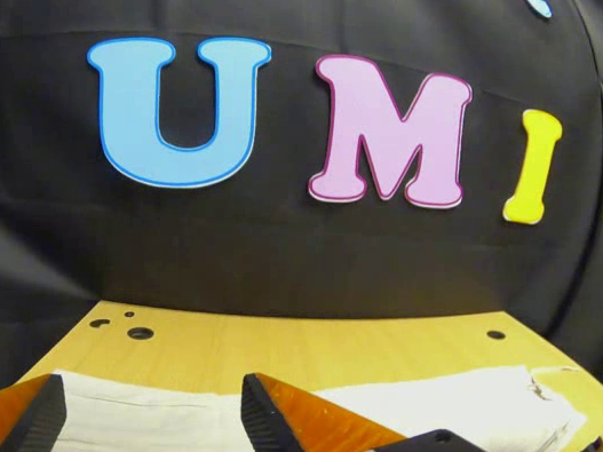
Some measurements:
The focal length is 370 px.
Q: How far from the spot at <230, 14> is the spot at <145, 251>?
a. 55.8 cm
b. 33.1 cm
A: a. 55.8 cm
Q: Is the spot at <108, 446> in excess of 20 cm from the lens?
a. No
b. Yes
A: b. Yes
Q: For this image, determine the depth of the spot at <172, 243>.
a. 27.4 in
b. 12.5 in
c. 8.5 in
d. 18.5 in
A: a. 27.4 in
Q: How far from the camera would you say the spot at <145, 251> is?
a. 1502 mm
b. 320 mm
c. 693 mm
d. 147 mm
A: c. 693 mm
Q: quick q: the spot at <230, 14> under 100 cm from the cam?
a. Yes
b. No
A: a. Yes
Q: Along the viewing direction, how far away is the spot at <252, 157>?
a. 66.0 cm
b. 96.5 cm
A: a. 66.0 cm
